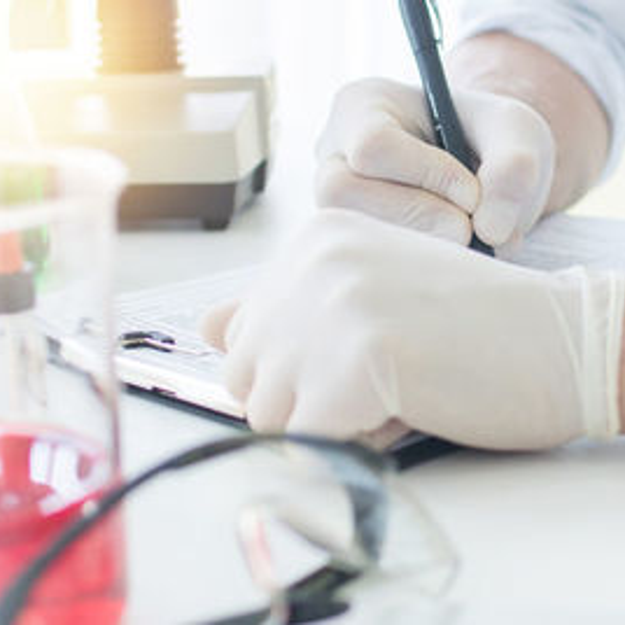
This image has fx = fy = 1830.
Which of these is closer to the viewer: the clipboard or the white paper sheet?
The clipboard.
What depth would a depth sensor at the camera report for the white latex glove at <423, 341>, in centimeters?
61.1 cm.
